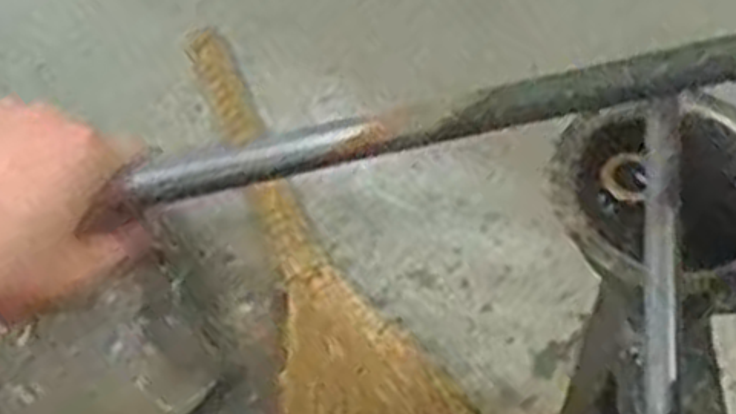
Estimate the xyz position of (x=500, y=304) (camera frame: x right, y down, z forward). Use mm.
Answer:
(175, 128, 1518)

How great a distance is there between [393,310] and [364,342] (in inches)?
5.12

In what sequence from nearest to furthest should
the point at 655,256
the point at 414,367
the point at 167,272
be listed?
the point at 655,256 < the point at 414,367 < the point at 167,272

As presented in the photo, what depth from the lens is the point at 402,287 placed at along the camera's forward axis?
1550mm

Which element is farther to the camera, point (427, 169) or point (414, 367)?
point (427, 169)

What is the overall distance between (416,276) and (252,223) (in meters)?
0.23

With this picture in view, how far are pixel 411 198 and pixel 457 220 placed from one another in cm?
7.0

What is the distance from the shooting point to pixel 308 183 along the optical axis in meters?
1.59

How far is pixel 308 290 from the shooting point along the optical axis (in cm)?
149.1

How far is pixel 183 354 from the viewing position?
5.149ft

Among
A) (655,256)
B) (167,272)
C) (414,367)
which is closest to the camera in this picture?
(655,256)

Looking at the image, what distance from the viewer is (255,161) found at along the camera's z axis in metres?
0.45

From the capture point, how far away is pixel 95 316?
1494mm

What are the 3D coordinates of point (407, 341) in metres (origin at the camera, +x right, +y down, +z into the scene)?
(0.049, 0.166, 1.433)

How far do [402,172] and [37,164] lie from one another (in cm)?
116.5

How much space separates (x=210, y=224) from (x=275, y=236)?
9.1 cm

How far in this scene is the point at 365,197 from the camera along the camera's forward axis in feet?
5.22

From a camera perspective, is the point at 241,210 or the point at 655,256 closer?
the point at 655,256

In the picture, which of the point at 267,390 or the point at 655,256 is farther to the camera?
the point at 267,390

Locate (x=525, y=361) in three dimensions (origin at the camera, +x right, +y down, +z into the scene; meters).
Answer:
(0.200, 0.196, 1.467)

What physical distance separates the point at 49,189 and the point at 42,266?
0.03m

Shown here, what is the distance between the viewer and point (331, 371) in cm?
140.9

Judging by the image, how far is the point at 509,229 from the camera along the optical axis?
1554 millimetres
